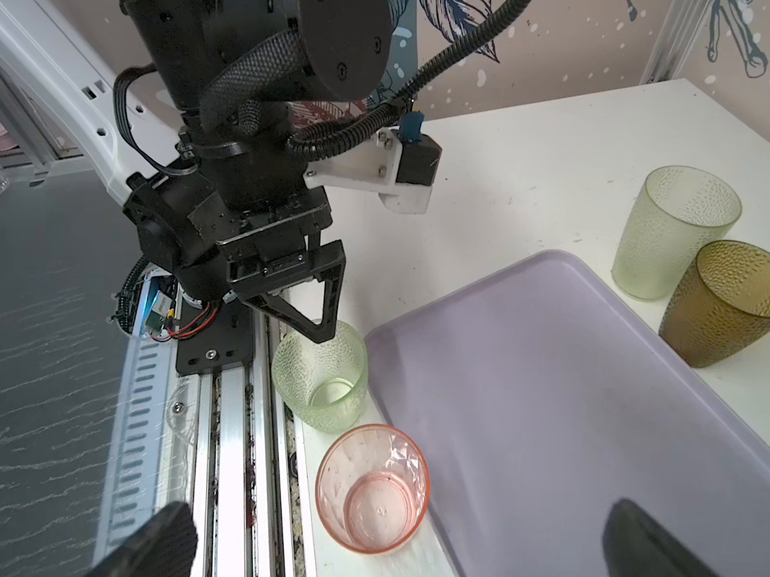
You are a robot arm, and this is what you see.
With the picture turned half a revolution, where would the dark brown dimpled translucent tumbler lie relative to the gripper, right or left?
left

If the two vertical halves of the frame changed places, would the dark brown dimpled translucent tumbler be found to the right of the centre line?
no

